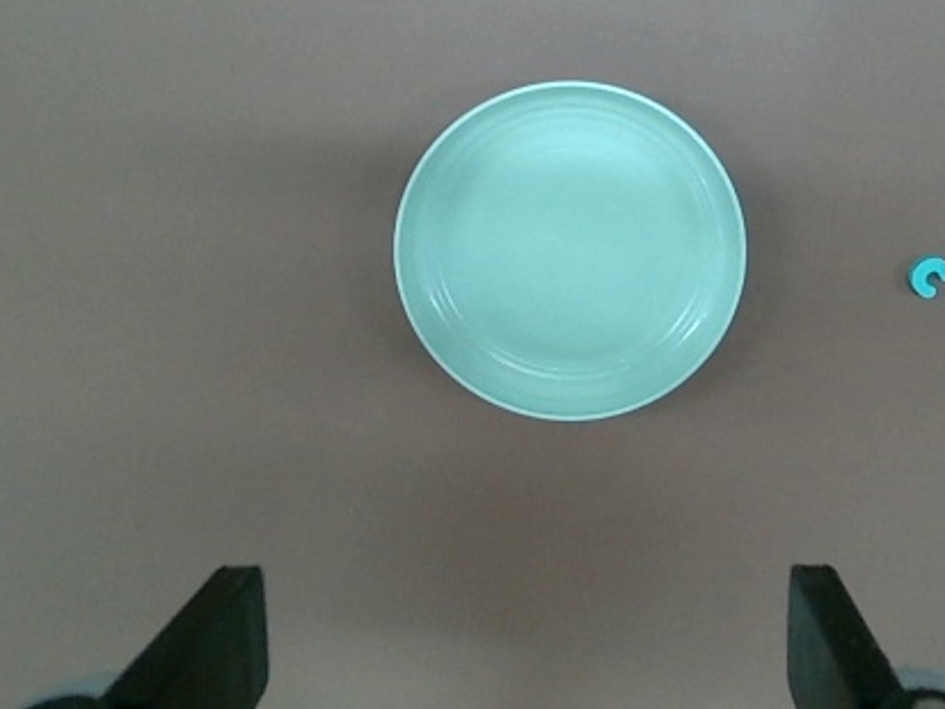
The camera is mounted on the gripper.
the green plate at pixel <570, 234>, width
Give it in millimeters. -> 196mm
